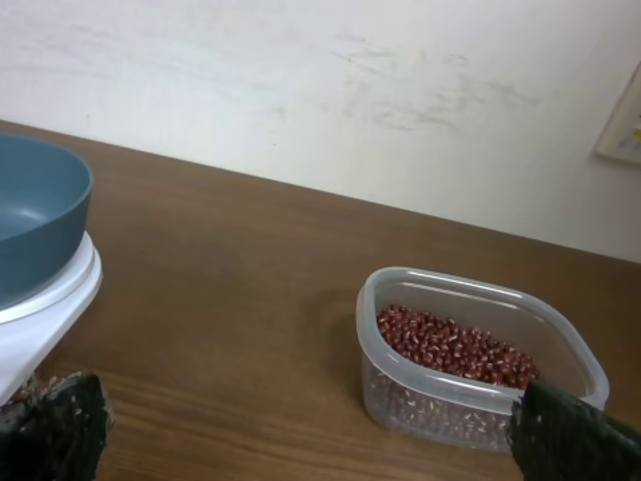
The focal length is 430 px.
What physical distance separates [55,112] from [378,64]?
451mm

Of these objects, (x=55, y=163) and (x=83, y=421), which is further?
(x=55, y=163)

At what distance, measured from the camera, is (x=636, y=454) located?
0.062 metres

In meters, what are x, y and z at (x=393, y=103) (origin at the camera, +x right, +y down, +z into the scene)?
(0.095, -0.178, 0.565)

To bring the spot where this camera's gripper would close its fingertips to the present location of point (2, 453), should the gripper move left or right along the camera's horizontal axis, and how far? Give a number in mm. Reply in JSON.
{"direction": "left", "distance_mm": 47}

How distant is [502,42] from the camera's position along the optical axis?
0.520 m

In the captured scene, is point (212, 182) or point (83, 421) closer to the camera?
point (83, 421)

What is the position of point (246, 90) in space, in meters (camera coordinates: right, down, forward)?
(-0.098, -0.198, 0.569)

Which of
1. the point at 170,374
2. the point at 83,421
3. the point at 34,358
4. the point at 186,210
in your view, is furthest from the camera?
the point at 186,210

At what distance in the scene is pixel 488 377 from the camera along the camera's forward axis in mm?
298

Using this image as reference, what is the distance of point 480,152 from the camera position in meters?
0.588

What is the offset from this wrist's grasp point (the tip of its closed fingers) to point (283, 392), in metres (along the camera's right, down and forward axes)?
(-0.025, 0.072, 0.211)

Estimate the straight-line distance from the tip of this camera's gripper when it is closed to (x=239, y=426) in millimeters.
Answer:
205

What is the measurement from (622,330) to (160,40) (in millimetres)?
645

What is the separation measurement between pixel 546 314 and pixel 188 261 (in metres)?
0.313

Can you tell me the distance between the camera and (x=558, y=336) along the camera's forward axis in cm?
31.7

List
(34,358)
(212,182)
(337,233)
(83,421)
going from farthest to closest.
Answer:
(212,182), (337,233), (34,358), (83,421)

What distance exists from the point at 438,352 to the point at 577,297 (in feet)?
1.007

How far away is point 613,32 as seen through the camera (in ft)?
1.664

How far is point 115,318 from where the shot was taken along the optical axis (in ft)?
1.086

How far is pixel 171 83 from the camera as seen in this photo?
0.570 metres

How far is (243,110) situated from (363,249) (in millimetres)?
252

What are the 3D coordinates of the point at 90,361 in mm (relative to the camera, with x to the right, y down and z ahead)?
(-157, 82, 292)

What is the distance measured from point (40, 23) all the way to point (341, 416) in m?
0.600

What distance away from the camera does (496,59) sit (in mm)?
531

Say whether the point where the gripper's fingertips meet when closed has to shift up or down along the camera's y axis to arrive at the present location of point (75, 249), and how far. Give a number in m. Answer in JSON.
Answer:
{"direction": "up", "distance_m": 0.029}

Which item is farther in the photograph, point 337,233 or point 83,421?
point 337,233
